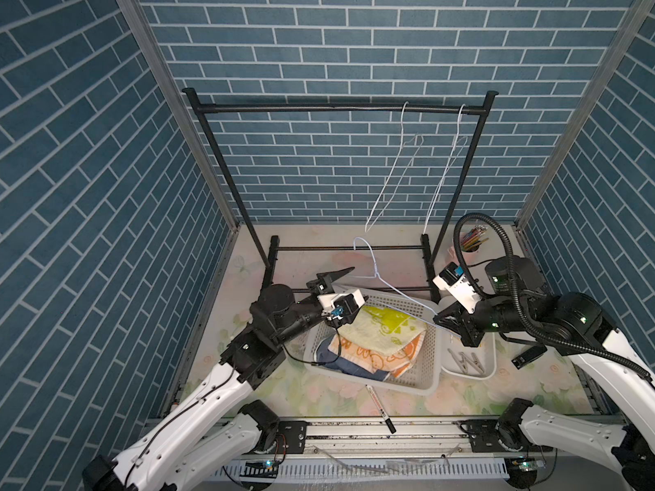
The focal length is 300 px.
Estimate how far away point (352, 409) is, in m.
0.80
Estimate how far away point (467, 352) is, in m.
0.90
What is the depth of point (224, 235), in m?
1.22
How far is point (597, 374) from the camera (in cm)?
41.9
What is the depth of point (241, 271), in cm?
108.6
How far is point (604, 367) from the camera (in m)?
0.40
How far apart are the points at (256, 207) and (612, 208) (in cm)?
117.1
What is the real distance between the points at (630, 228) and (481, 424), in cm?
62.2
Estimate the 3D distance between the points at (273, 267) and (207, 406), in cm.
65.9
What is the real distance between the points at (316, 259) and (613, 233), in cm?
90.8
